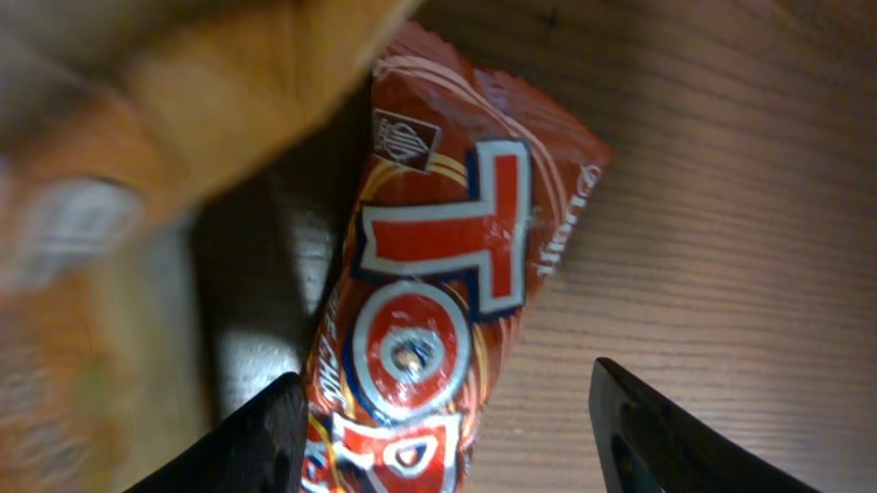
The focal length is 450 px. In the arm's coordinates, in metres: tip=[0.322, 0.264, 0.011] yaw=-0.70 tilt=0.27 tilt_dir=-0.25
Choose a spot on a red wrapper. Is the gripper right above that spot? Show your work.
Red wrapper: at (439, 286)
Going straight down, the gripper lands at: (433, 407)
Error right in the picture ≈ 0.001 m
Error up in the picture ≈ 0.028 m
Picture right, in the arm's axes = (cos(yaw), sin(yaw)) = (cos(-0.70), sin(-0.70)) = (0.765, -0.644)
Picture up, in the arm's axes = (-sin(yaw), cos(yaw)) = (0.644, 0.765)
Move = error right * picture right + error up * picture up = 0.001 * (0.765, -0.644) + 0.028 * (0.644, 0.765) = (0.019, 0.021) m
Target = tip + move = (0.322, 0.264) + (0.019, 0.021) = (0.341, 0.285) m
Length of the move = sqrt(0.019^2 + 0.021^2) = 0.028 m
Lined up (within 0.02 m)? 0.028 >= 0.02, so no
